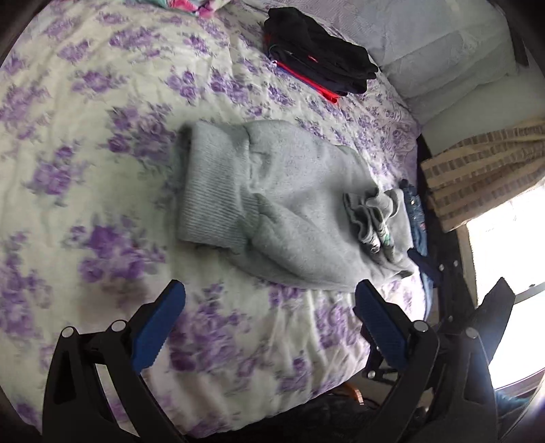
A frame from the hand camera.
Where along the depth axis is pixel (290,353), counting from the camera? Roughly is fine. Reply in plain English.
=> Approximately 17 cm.
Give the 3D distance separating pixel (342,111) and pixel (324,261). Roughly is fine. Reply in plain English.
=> About 47 cm.
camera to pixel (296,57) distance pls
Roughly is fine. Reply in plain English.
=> The camera is 31 cm from pixel (296,57).
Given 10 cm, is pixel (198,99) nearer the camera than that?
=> nope
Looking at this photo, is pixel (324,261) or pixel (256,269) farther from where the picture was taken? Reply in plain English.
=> Looks like pixel (324,261).
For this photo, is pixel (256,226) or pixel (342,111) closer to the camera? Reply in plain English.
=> It looks like pixel (256,226) is nearer.
